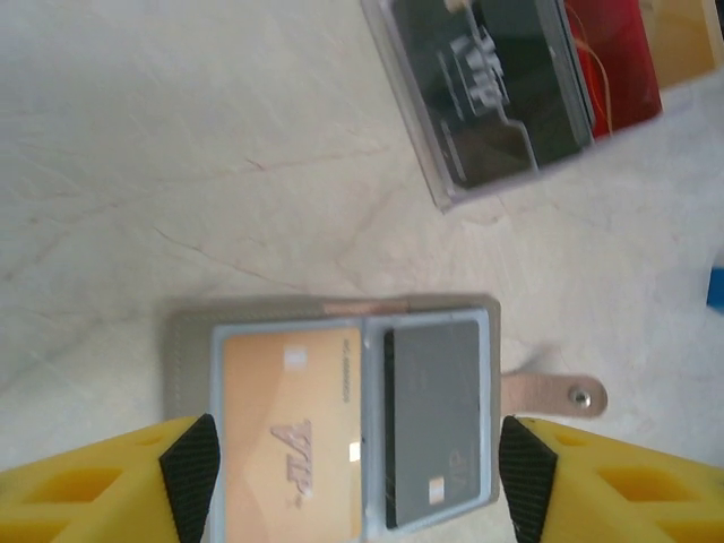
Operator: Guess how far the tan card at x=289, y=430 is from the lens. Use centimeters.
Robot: It's 16.6 cm away.
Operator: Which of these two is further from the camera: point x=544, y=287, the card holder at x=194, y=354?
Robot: Point x=544, y=287 is the farther one.
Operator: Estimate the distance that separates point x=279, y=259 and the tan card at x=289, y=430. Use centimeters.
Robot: That's roughly 6.5 cm.
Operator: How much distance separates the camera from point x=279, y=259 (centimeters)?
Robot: Somewhere near 17.6 cm.
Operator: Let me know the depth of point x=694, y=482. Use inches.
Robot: Its depth is about 2.5 in.
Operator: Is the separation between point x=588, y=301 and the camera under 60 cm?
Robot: Yes
